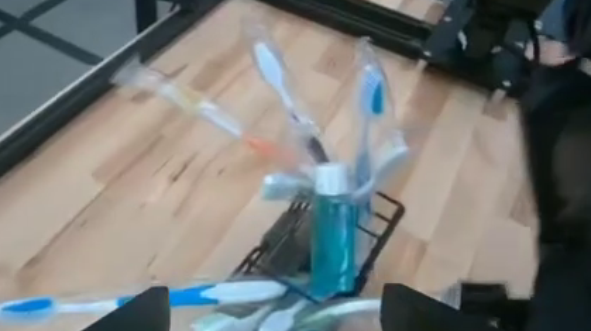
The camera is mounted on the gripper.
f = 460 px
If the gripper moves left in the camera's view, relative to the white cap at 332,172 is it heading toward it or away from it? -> away from it
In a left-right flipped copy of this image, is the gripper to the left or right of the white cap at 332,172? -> right
